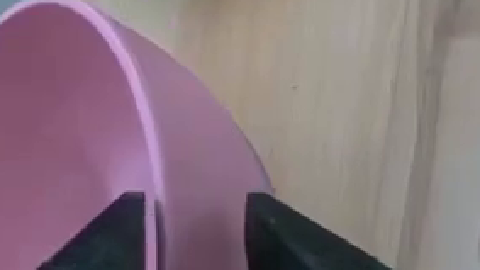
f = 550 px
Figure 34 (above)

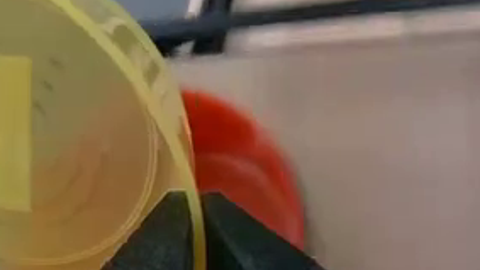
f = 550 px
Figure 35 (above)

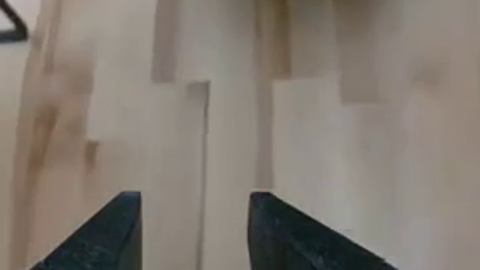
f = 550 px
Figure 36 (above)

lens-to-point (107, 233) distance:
8 cm
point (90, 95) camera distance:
40 cm
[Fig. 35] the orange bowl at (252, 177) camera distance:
22 cm
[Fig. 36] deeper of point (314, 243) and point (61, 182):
Point (61, 182)
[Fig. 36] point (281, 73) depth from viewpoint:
39 cm
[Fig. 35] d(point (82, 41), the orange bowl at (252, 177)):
12 cm
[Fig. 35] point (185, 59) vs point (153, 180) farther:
Point (185, 59)
